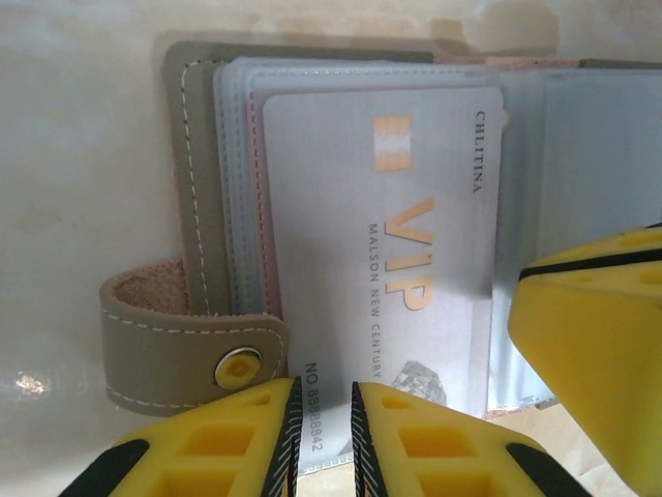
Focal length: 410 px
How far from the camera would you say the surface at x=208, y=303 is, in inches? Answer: 3.4 in
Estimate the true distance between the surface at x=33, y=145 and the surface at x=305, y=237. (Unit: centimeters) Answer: 5.3 cm
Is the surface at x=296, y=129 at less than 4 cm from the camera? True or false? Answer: false
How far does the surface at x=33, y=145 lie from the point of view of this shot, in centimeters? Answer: 7.3 cm
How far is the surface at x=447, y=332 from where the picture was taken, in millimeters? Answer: 105 mm
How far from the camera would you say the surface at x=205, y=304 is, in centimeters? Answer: 8.7 cm
